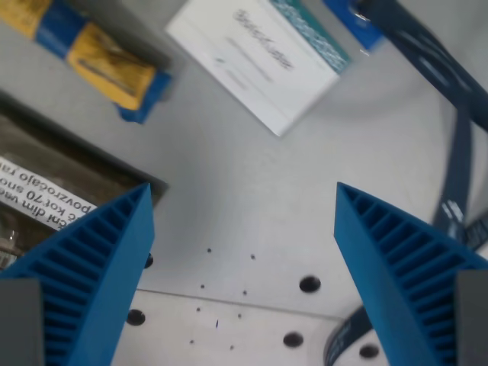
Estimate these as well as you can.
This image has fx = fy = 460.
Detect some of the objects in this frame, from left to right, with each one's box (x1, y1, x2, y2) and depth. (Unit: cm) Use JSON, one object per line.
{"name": "yellow and blue wrapper", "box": [0, 0, 171, 124], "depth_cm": 28.5}
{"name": "white cardboard box", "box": [167, 0, 348, 136], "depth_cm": 30.6}
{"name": "blue plastic badge", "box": [323, 0, 383, 50], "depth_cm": 30.1}
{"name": "dark blue lanyard", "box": [324, 0, 488, 366], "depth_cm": 30.2}

